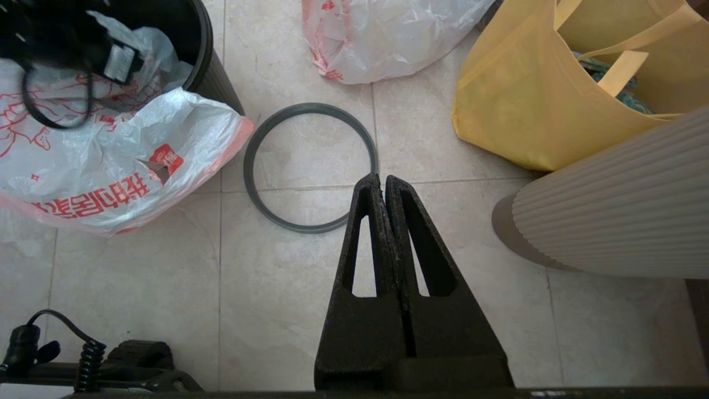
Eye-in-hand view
> Tell me how far it is between the spot at column 415, row 82 and the spot at column 611, row 176. (Unit: millimetres) Say it as you would aloud.
four hundred twenty millimetres
> The spot at column 620, row 112 and the spot at column 473, row 225: distance, in millimetres? Say it as you would aloud.
three hundred fifteen millimetres
> What's the distance between the spot at column 435, row 143 and the spot at column 188, row 230, in millimetres? Say it as you would aloud.
four hundred ninety-three millimetres
> I want to know how far the spot at column 473, row 225 is from the camera. (Unit: millimetres) Say it as you would aloud.
six hundred sixty millimetres
> Say which is more distant from the camera: the spot at column 188, row 230 or the spot at column 620, row 112.
the spot at column 188, row 230
> How much depth separates the spot at column 121, row 144 from the spot at column 435, row 143, in millimetres? Say it as you would aloud.
two hundred seventy-four millimetres
> Checking: how far is the spot at column 415, row 82 from my camera right now, in millimetres? Say it as you would aloud.
seven hundred six millimetres
